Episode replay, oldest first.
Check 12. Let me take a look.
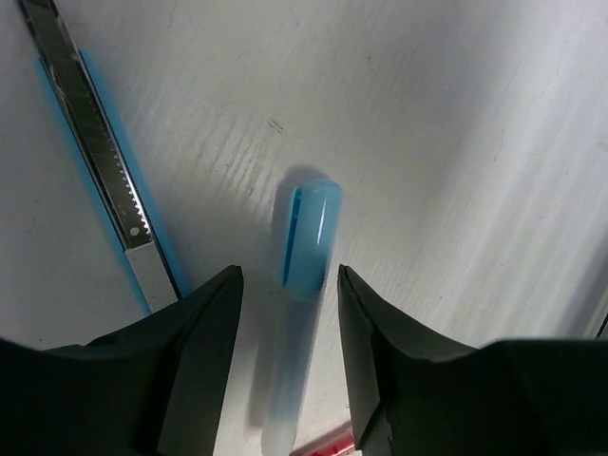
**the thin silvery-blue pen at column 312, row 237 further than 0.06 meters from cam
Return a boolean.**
True

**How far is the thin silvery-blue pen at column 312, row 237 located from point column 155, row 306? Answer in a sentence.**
The thin silvery-blue pen at column 312, row 237 and point column 155, row 306 sit about 0.063 meters from each other.

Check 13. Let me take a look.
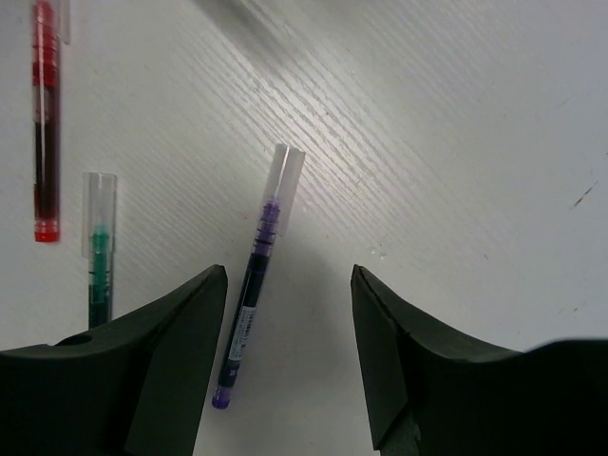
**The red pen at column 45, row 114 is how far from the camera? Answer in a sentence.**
Along the camera's viewing axis, the red pen at column 45, row 114 is 0.178 meters out.

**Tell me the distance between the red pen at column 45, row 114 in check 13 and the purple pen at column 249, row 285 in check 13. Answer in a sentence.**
Measured point to point, the red pen at column 45, row 114 in check 13 and the purple pen at column 249, row 285 in check 13 are 0.129 meters apart.

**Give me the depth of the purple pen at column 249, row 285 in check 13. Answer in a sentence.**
The range from the camera to the purple pen at column 249, row 285 in check 13 is 0.190 meters.

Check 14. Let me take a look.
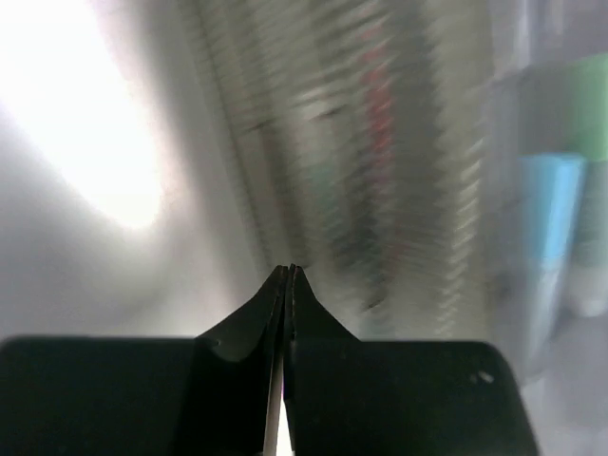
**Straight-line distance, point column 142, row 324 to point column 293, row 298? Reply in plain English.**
Straight-line distance, point column 142, row 324 to point column 293, row 298: 0.122 meters.

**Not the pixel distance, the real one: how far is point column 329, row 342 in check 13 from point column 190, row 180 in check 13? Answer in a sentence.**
Taking depth into account, point column 329, row 342 in check 13 and point column 190, row 180 in check 13 are 0.112 meters apart.

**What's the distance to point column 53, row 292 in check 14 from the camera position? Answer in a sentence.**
Point column 53, row 292 in check 14 is at a depth of 0.169 meters.

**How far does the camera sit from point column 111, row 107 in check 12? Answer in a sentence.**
The distance from the camera to point column 111, row 107 in check 12 is 0.119 meters.

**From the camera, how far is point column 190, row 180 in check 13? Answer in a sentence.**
Point column 190, row 180 in check 13 has a depth from the camera of 0.188 meters.

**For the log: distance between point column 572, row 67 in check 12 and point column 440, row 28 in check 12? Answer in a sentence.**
The vector from point column 572, row 67 in check 12 to point column 440, row 28 in check 12 has a length of 0.084 meters.

